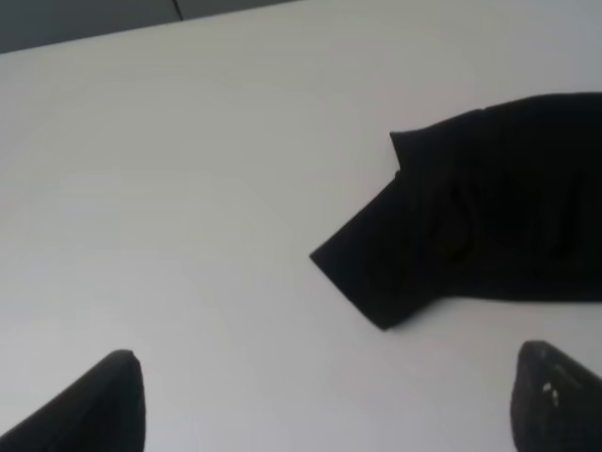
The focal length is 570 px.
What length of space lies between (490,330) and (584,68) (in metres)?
0.26

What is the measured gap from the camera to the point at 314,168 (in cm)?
50.5

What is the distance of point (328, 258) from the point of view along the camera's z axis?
47.2 cm

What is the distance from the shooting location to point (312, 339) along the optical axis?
0.45 meters

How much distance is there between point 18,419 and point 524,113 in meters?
0.47

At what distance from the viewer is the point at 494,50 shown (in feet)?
1.77

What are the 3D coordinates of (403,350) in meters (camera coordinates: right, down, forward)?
(0.081, 0.099, 0.447)

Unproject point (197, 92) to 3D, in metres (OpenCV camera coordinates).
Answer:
(-0.096, -0.122, 0.538)

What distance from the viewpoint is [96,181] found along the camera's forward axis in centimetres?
51.1

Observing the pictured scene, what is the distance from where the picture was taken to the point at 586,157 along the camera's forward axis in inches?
18.31

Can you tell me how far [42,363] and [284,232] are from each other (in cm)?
21.9

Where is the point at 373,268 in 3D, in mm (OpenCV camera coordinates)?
(60, 37, 462)

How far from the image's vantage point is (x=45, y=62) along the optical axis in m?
0.56

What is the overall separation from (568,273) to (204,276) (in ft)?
0.94

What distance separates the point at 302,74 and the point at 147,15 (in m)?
0.19

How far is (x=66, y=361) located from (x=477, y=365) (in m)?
0.32

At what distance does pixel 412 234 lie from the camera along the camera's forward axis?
465 millimetres

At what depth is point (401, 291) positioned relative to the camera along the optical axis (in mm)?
454
